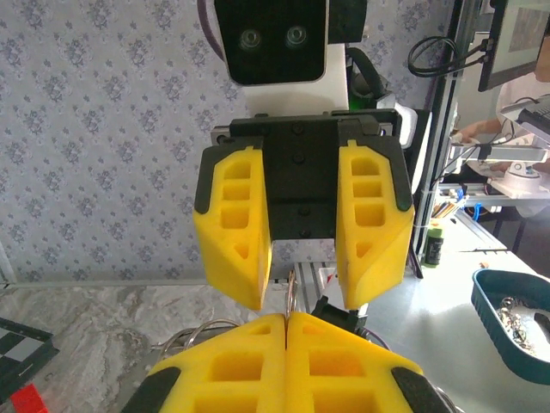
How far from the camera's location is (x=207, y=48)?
646mm

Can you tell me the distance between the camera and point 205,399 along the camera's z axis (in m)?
0.06

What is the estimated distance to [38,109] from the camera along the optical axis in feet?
2.22

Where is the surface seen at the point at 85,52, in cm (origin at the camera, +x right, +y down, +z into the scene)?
(-37.0, -29.4, 63.8)

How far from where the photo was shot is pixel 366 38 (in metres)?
0.65

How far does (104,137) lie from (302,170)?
67.3 cm

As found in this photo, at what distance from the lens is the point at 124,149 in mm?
722

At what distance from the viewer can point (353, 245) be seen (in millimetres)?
112

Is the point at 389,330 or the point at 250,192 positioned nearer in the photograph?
the point at 250,192

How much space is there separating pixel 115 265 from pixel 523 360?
86.8cm

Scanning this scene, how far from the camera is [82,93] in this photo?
2.195ft

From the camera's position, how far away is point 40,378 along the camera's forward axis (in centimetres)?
55.6

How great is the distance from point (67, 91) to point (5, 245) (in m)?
0.43

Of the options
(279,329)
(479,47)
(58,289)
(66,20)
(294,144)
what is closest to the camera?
(279,329)

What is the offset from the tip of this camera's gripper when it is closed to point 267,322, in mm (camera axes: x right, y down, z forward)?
(-4, -7, -10)

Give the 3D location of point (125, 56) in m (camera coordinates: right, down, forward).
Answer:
(-0.297, -0.290, 0.644)

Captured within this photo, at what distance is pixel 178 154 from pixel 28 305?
0.45 m

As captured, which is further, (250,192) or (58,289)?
(58,289)

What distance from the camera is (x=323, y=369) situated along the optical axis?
0.07 metres

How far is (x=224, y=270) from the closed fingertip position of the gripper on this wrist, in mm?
34

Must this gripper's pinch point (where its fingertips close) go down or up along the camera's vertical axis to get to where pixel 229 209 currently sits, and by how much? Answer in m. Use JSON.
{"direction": "up", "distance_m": 0.034}

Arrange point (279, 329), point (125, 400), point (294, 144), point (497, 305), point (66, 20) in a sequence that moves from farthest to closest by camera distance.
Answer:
point (497, 305)
point (66, 20)
point (125, 400)
point (294, 144)
point (279, 329)

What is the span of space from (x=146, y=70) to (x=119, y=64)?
5.2cm

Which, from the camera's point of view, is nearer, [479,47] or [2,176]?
[479,47]

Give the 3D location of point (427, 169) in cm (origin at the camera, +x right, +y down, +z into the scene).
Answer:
(32.2, -8.1, 73.0)

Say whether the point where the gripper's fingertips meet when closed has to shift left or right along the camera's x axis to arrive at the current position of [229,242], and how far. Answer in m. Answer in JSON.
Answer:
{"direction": "left", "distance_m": 0.018}

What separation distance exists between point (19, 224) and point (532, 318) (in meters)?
1.14
